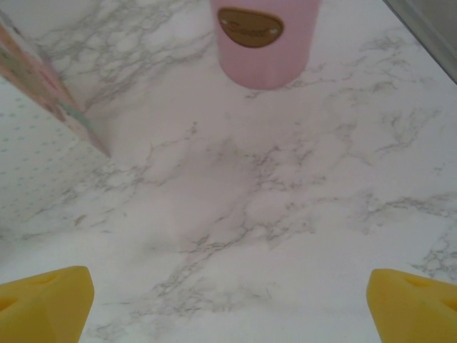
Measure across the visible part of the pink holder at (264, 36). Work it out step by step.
Actual size ≈ 9.1 cm
Edge pixels: (218, 44), (310, 44)
Apparent size = 310 - 218 = 92 px
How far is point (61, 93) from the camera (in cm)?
30.1
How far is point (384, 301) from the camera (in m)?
0.09
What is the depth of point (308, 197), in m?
0.27
